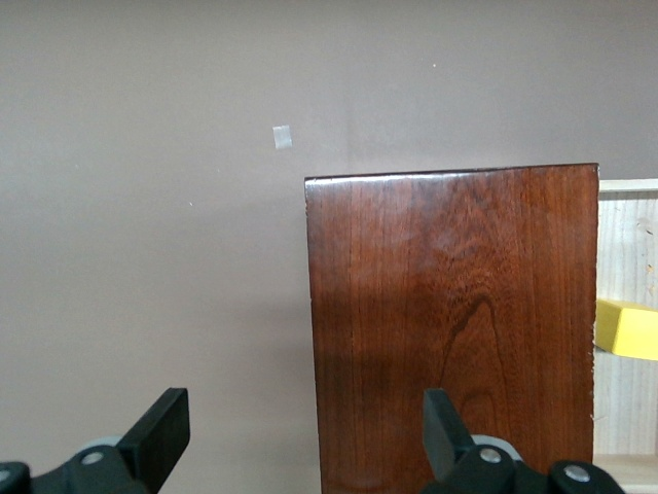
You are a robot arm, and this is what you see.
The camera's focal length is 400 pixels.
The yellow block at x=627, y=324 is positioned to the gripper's right.
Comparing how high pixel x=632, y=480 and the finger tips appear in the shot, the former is lower.
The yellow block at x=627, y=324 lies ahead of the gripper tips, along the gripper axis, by 227 millimetres.
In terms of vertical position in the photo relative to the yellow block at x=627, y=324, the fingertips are further down.
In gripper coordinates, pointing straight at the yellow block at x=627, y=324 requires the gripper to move down.
